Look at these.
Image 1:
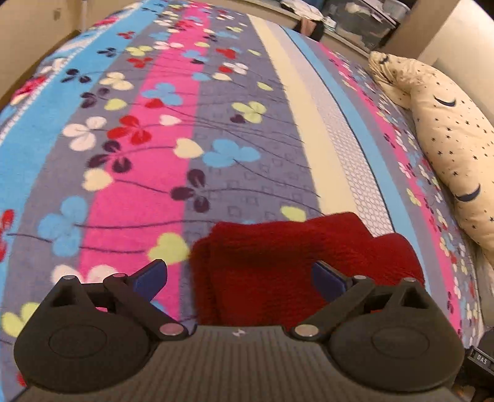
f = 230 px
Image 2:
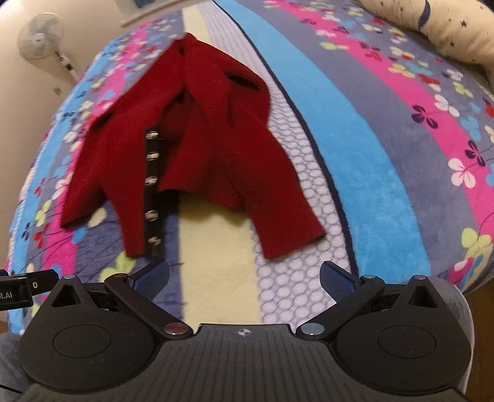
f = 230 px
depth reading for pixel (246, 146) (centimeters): 26.1
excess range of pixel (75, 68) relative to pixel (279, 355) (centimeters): 131.4
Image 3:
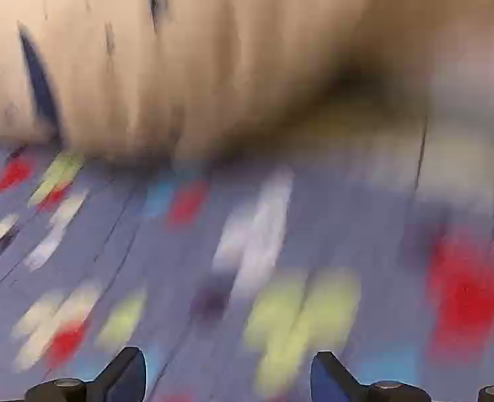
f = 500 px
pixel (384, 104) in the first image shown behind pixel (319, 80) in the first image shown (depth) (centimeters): 24.1
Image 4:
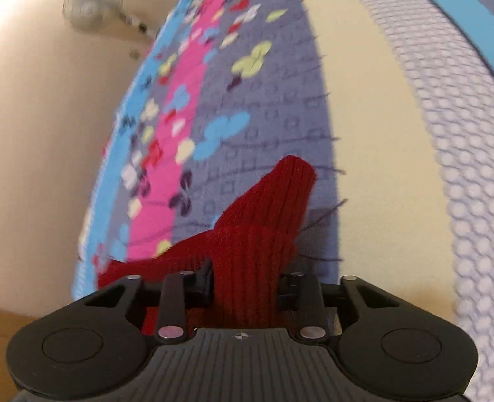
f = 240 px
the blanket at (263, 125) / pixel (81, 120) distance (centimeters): 141.5
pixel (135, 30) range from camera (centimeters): 136.4
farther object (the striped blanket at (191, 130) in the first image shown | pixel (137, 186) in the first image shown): striped blanket at (191, 130) in the first image shown
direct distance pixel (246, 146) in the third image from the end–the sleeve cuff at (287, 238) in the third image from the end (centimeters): 11.3
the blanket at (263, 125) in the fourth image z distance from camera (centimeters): 27.7
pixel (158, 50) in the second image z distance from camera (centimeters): 65.3
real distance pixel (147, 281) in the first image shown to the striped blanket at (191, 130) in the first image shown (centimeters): 27.1
